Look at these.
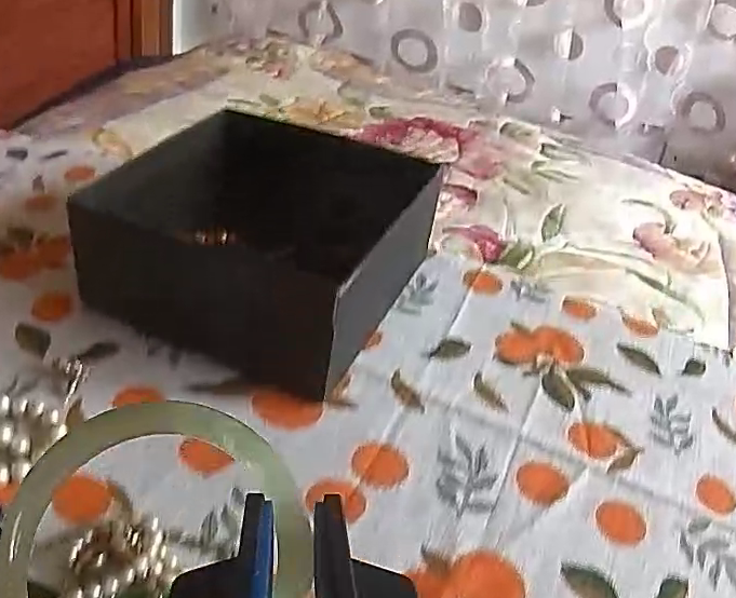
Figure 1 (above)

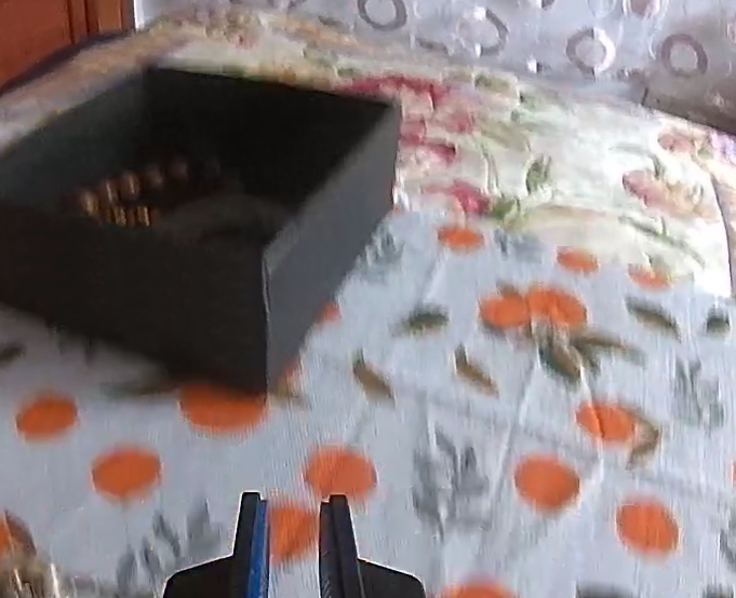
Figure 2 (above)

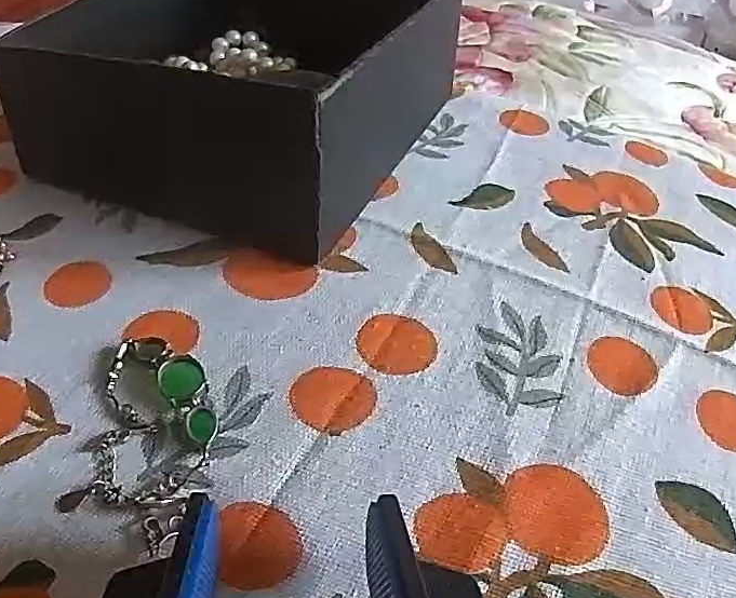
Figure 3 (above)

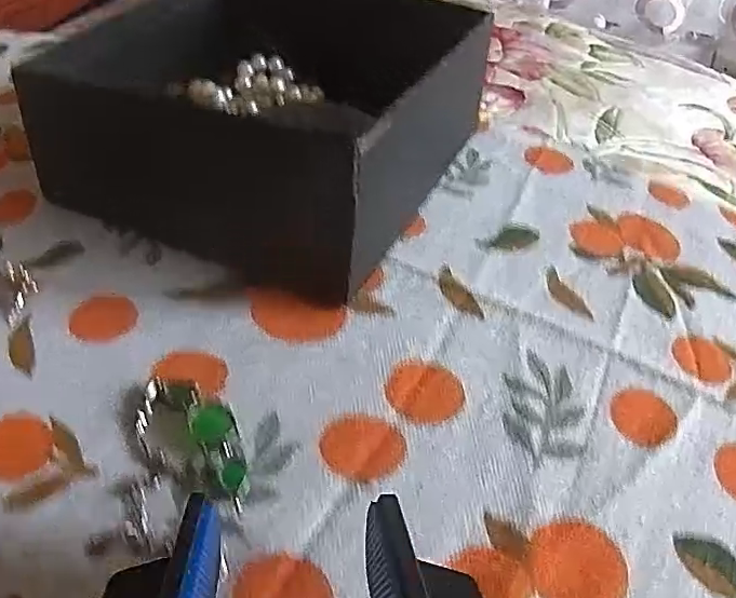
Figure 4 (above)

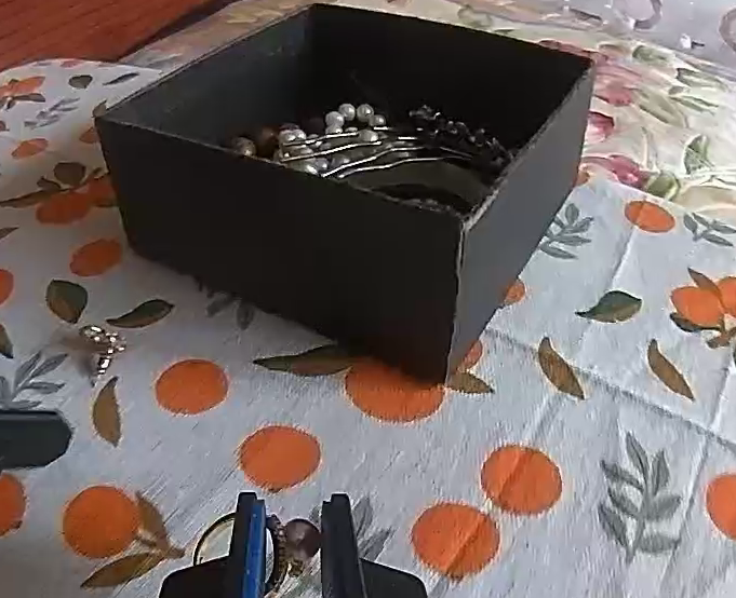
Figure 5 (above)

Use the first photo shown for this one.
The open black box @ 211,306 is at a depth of 25.2 cm.
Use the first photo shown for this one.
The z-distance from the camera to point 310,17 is 211.8 cm.
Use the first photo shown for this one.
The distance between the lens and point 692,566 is 21.5 cm.
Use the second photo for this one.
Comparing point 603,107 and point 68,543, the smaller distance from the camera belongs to point 68,543.
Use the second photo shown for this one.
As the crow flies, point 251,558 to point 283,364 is 11.8 cm.
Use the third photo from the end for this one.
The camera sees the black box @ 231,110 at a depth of 16.6 cm.
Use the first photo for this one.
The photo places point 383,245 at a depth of 25.9 cm.
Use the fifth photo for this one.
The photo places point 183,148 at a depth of 17.9 cm.
